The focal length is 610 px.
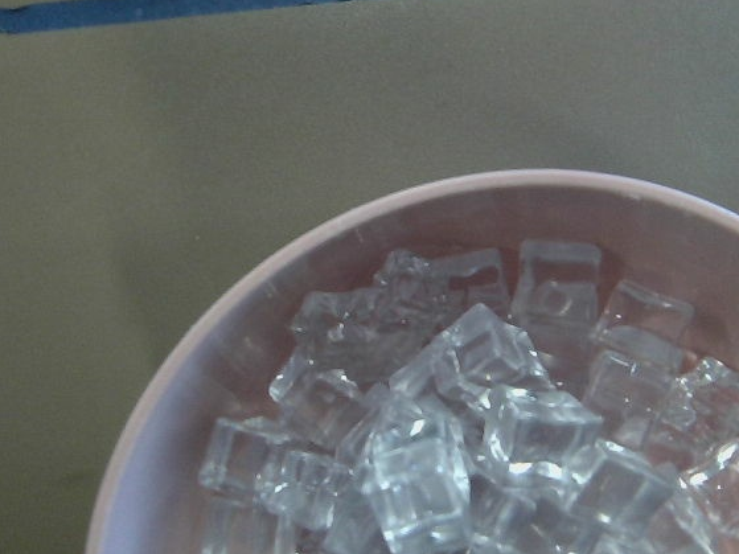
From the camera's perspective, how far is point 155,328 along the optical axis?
233mm

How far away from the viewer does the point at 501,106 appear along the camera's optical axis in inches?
8.97

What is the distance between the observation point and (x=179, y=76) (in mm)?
227

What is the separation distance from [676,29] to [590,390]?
0.143 meters

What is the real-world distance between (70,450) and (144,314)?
60mm

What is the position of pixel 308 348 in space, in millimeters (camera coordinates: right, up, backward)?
(-18, -22, -185)

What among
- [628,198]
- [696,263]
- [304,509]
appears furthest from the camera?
[304,509]

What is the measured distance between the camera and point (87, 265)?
23.2cm

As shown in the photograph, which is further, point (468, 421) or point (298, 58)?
point (298, 58)

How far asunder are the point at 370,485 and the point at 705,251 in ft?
0.324

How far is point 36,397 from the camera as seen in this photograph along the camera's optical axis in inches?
9.24

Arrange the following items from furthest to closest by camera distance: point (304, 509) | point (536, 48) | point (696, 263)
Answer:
point (536, 48)
point (304, 509)
point (696, 263)

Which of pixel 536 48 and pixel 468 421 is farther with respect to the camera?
pixel 536 48

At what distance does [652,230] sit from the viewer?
149mm

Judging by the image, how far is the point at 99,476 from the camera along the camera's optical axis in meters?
0.236

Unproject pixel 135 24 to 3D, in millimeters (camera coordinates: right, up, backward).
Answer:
(-86, 93, -226)

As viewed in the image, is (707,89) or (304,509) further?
(707,89)

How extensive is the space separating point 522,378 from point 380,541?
60 mm

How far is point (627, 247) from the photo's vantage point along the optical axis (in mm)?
168

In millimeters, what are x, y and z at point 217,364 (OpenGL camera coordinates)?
(-38, -22, -154)

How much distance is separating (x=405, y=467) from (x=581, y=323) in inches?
2.78

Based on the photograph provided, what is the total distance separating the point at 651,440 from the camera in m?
0.180

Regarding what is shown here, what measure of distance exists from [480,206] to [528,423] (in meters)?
0.064
